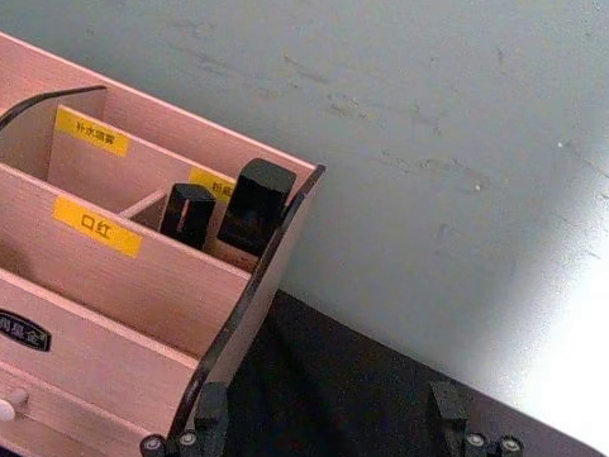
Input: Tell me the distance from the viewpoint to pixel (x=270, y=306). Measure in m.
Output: Around 0.405 m.
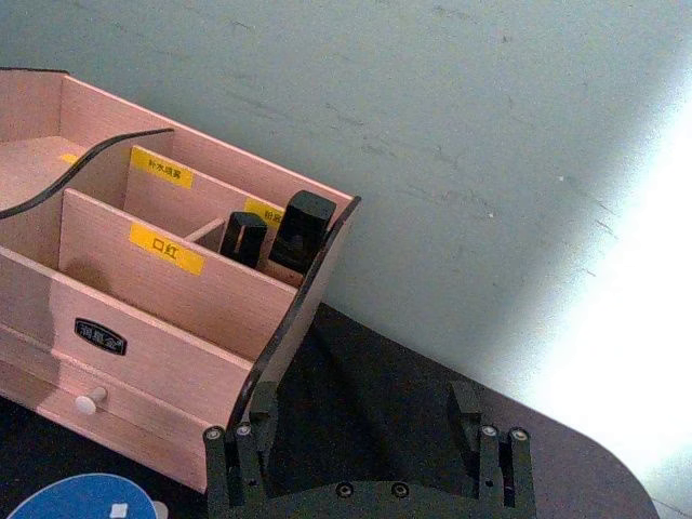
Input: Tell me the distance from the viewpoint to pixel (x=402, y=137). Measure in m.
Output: Around 0.377 m.
